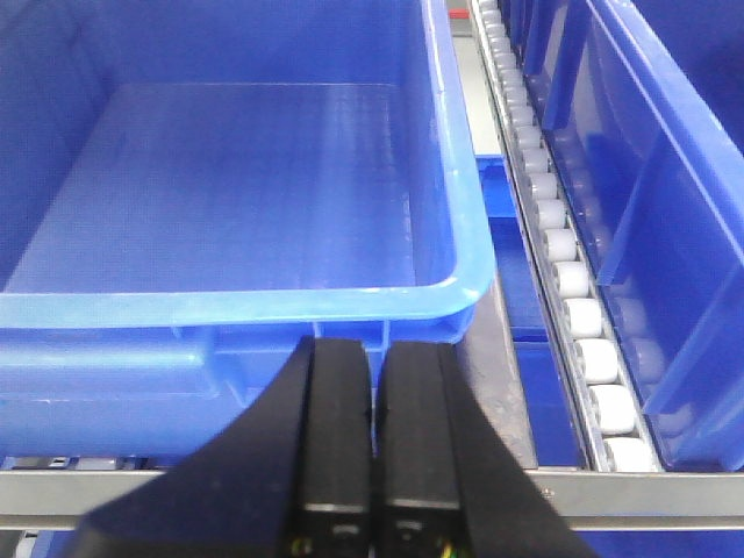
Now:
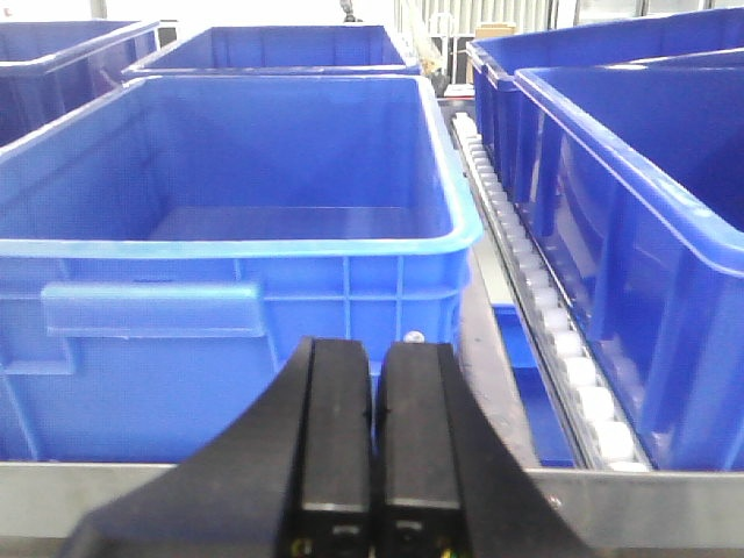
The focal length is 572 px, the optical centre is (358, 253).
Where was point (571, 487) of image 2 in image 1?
[569, 483]
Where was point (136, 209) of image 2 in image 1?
[71, 105]
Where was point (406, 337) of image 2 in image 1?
hidden
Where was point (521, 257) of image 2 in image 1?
[527, 152]
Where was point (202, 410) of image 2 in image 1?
[164, 430]
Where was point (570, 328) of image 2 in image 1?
[577, 257]
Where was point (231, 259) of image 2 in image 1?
[168, 327]
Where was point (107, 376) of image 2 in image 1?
[45, 411]
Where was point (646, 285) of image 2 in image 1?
[682, 269]
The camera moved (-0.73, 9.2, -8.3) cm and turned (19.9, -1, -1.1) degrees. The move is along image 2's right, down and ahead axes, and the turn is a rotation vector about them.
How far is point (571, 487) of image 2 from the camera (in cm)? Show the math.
In image 1: (569, 483)
Lens distortion: small
Without the rotation = (569, 483) rotated by (-19.9, 1, 1.1) degrees = (627, 774)
Parallax in y = 774 − 487 = 287 px
Pixels from centre = 774 − 253 = 521 px
Depth = (focal length × move down − pixels from centre × move ahead) ÷ parallax = (572 × 9.2 − 521 × (-8.3)) ÷ 287 = (5262.4 − (-4324.3)) ÷ 287 = 9586.7 ÷ 287 = 33.4 cm
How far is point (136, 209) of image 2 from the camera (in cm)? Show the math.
In image 1: (71, 105)
Lens distortion: small
Without the rotation = (71, 105) rotated by (-19.9, 1, 1.1) degrees = (92, 302)
Parallax in y = 302 − 209 = 93 px
Pixels from centre = 302 − 253 = 49 px
Depth = (focal length × move down − pixels from centre × move ahead) ÷ parallax = (572 × 9.2 − 49 × (-8.3)) ÷ 93 = (5262.4 − (-406.7)) ÷ 93 = 5669.1 ÷ 93 = 61.0 cm
